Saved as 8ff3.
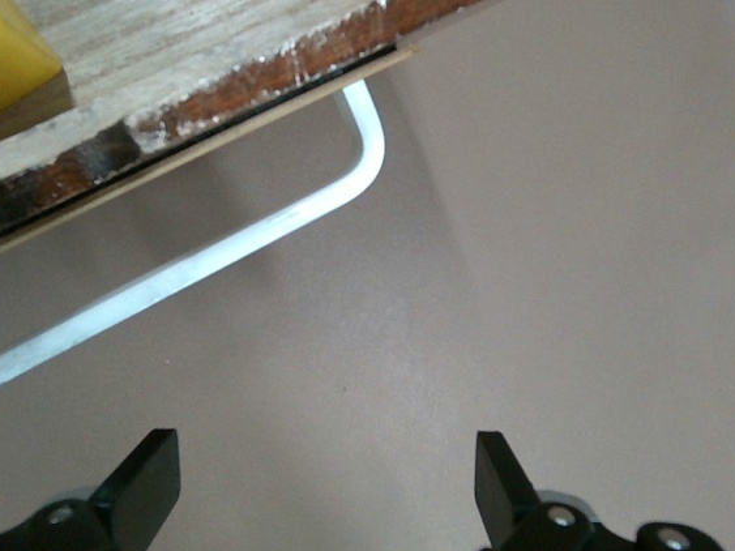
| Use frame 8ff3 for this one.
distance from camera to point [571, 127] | 13.3 inches. |
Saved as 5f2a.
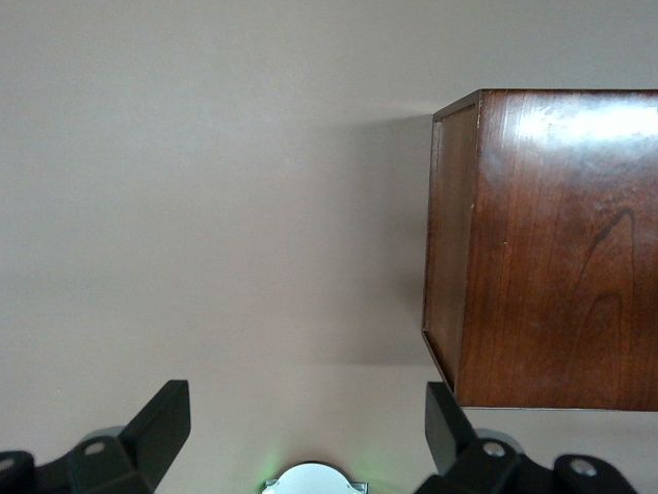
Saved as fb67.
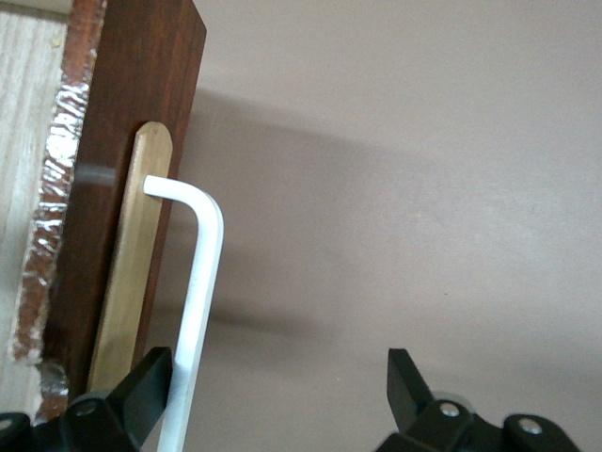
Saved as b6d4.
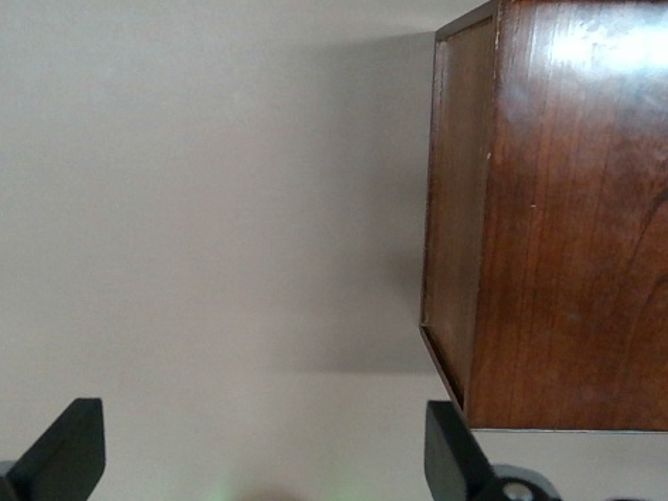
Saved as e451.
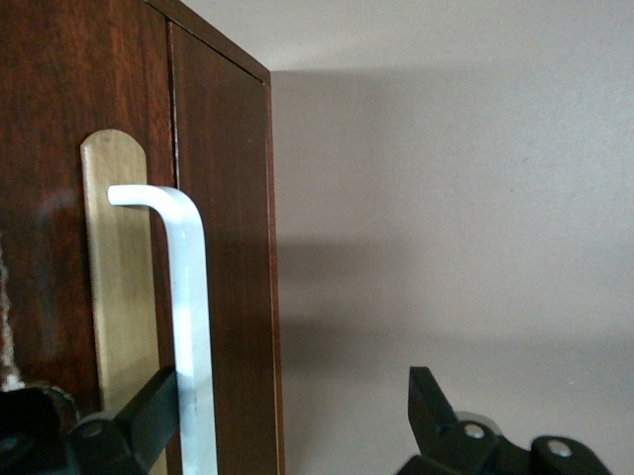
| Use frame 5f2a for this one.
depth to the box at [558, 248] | 16.3 inches. |
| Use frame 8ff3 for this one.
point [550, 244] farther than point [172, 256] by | 2.6 inches. |
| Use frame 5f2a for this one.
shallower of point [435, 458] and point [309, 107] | Point [435, 458]. |
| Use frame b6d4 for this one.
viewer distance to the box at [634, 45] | 15.6 inches. |
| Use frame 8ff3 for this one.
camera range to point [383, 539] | 13.7 inches. |
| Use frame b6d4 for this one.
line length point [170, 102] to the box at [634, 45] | 17.6 inches. |
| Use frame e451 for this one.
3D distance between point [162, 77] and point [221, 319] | 5.1 inches. |
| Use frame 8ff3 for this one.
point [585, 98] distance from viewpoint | 13.3 inches. |
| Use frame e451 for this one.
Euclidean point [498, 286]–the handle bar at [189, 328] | 7.8 inches. |
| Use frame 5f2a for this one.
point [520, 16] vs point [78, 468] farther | Point [520, 16]. |
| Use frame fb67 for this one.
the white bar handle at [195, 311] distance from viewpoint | 5.5 inches. |
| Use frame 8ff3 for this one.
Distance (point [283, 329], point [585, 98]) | 9.8 inches. |
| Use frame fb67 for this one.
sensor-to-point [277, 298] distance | 11.5 inches. |
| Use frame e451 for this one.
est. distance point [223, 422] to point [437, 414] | 5.7 inches. |
